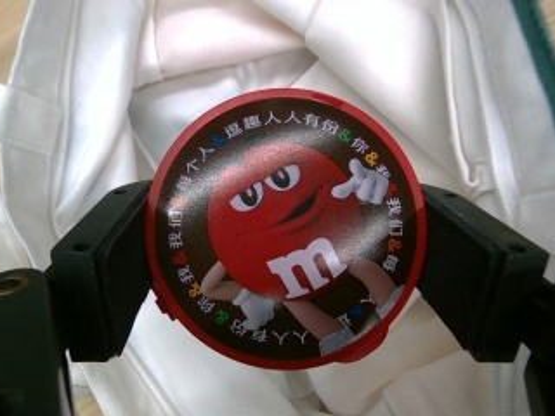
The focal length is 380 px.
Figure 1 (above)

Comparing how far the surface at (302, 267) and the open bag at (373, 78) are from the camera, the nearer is the surface at (302, 267).
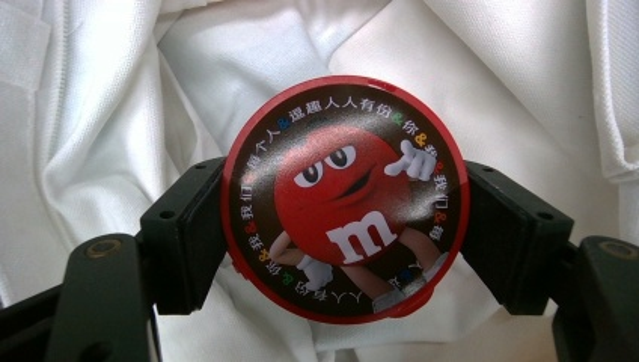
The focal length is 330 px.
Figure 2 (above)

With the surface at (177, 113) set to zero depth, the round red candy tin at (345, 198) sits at -3.0 inches.
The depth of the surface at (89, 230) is 5.0 inches.
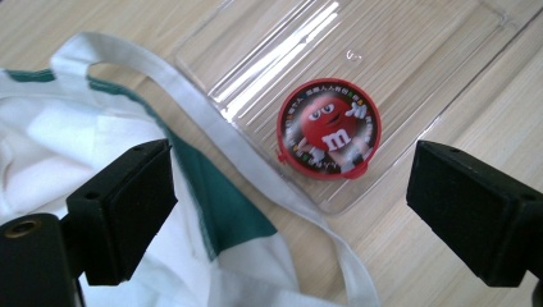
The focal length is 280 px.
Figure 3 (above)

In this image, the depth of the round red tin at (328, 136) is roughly 6.7 inches.
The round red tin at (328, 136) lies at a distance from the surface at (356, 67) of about 4.8 inches.
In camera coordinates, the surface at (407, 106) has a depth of 9.8 inches.
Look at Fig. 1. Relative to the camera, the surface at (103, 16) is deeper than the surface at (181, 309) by 4.0 inches.
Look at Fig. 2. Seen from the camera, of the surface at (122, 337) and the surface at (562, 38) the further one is the surface at (562, 38).
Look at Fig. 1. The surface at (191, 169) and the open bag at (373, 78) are 5.6 inches apart.
